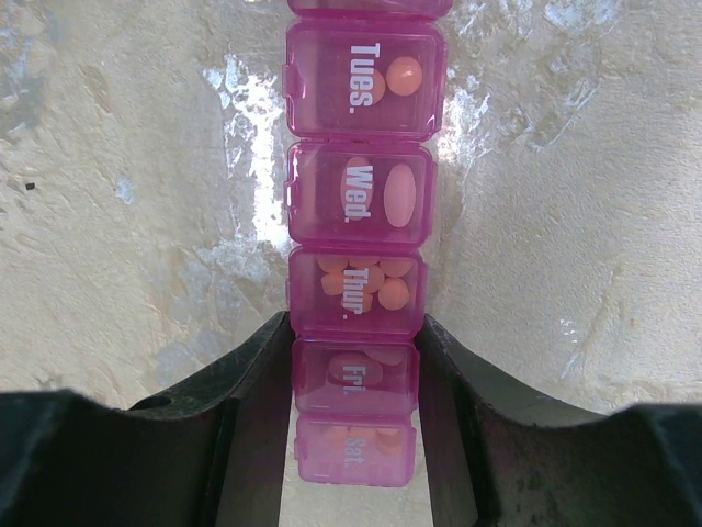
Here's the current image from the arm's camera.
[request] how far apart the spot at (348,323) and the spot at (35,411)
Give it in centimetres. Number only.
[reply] 9.6
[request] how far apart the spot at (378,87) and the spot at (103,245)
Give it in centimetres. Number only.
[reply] 10.9
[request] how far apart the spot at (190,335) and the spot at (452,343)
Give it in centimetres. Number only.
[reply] 9.8
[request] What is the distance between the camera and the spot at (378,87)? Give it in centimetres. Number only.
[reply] 10.7
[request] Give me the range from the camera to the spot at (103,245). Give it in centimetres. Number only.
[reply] 14.9
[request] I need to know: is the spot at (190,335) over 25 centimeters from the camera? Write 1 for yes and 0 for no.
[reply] 0
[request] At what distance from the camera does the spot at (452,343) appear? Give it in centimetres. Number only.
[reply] 11.4
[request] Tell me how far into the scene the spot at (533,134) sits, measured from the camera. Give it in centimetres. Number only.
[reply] 13.0
